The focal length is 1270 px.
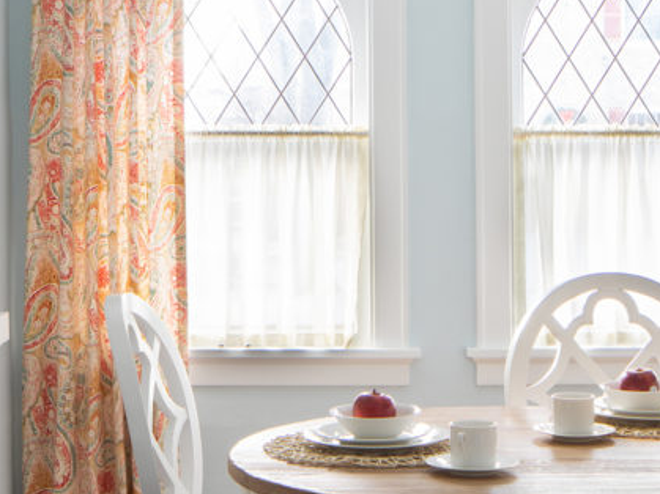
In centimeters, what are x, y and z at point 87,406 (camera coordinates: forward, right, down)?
(385, -72, 47)

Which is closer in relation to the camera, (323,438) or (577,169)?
(323,438)

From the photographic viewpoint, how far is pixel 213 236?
4.03 meters

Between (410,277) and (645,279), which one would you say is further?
(410,277)

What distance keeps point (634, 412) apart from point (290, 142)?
5.86 feet

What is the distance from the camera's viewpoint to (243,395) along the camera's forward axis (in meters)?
4.00

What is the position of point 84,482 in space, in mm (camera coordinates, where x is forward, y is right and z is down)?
(3859, -726, 698)

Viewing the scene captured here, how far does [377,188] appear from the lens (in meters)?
3.94

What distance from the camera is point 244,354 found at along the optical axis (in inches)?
156

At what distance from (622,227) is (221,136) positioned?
1.30m

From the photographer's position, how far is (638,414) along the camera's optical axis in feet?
8.12

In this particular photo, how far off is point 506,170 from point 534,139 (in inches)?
5.7

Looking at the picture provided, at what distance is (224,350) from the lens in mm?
3996

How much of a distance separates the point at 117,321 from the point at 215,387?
1.72m

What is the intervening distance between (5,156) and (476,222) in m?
1.46

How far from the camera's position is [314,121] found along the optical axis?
401 centimetres

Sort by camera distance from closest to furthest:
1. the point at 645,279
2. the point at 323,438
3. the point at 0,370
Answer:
the point at 323,438
the point at 645,279
the point at 0,370

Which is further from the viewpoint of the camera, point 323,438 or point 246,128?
point 246,128

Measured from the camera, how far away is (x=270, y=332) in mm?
4019

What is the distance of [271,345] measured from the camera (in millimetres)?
4016

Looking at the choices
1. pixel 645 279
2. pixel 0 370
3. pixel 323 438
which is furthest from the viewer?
pixel 0 370

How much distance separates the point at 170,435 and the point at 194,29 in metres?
1.87

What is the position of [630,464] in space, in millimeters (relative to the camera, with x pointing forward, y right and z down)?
(2120, 507, 368)
